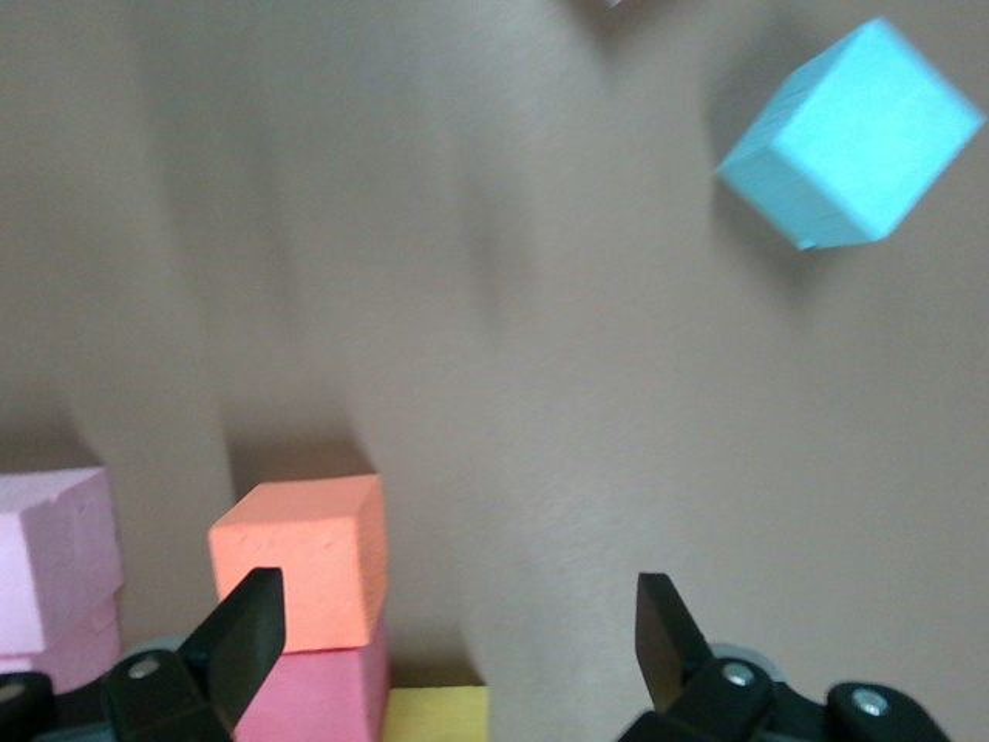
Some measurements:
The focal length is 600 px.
The blue cube near (863, 127) lies, in relation to the pink block near (59, 555), on the right side of it in the image.
For the pale pinkish block near (87, 650) and the orange block near (317, 529), the object closer to the fingertips of the gripper is the orange block.
best vertical move in the frame to get away from the blue cube near (863, 127): down
The answer for where the pink block near (59, 555) is vertically in the image relative to the blue cube near (863, 127) is down.
